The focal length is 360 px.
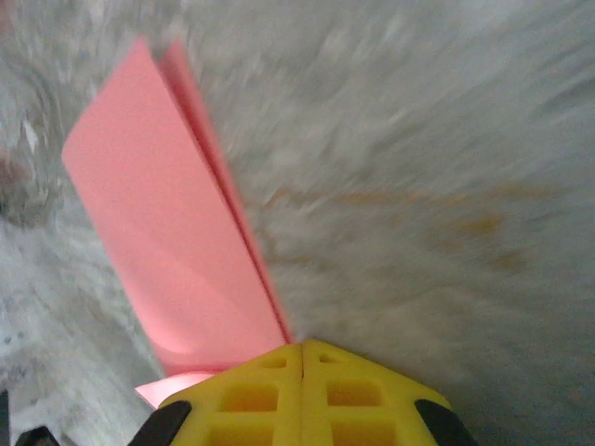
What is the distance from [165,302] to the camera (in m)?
0.14

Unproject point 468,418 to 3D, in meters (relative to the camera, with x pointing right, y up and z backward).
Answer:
(0.033, -0.038, -0.069)

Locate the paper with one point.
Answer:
(167, 232)

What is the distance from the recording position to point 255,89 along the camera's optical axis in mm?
80

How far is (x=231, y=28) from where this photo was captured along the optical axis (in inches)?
3.13

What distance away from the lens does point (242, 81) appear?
8.2 centimetres

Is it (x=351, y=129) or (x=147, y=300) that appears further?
(x=147, y=300)

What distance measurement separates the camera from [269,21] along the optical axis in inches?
2.85

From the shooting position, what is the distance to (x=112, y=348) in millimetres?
223

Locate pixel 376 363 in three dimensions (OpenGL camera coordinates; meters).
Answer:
(0.017, -0.031, -0.080)

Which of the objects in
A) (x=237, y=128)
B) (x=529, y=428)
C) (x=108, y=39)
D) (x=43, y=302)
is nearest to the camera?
(x=529, y=428)

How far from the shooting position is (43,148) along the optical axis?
0.648ft

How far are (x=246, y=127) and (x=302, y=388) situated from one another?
5.8 centimetres

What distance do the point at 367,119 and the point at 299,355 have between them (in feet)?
0.17

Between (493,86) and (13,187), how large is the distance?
1.104ft

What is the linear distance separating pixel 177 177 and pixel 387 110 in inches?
2.85

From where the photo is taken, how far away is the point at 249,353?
0.11 metres

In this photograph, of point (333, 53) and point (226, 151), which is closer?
point (333, 53)
